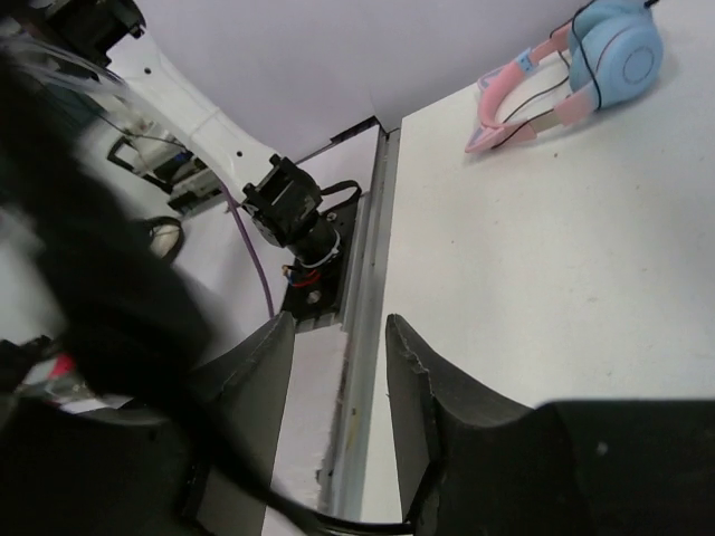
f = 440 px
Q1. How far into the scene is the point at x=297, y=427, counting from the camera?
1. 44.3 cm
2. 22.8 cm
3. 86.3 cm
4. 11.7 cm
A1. 1. 44.3 cm

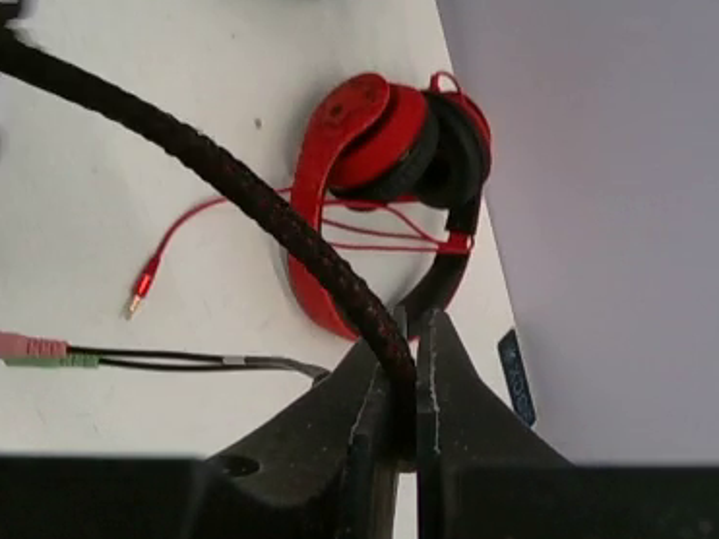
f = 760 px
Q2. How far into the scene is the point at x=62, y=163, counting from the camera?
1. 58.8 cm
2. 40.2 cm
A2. 2. 40.2 cm

